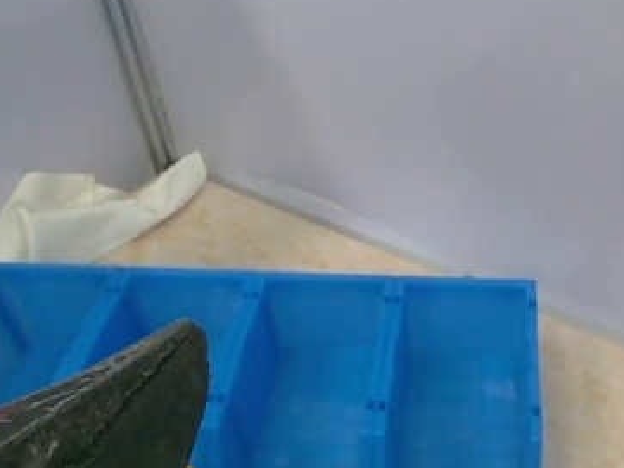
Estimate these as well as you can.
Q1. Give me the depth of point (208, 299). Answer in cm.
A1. 88

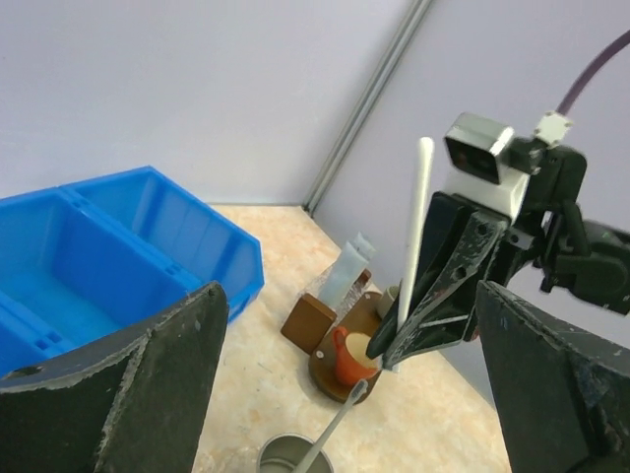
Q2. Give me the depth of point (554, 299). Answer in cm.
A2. 74

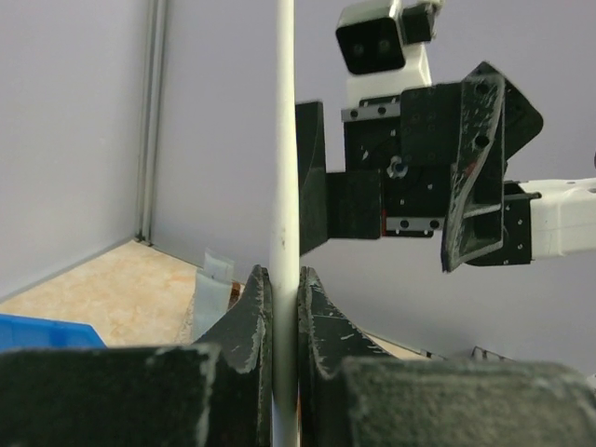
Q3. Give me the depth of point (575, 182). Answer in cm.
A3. 34

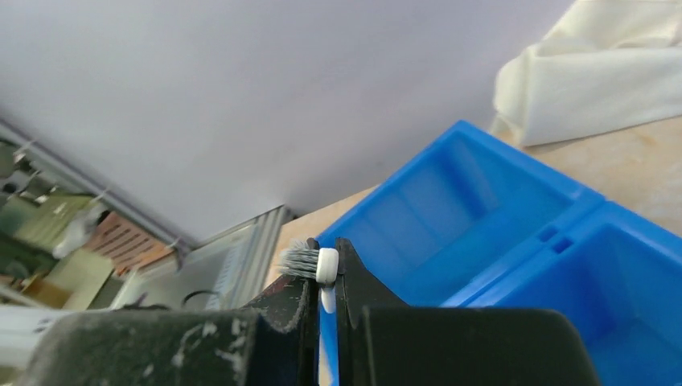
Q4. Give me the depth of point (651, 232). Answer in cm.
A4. 17

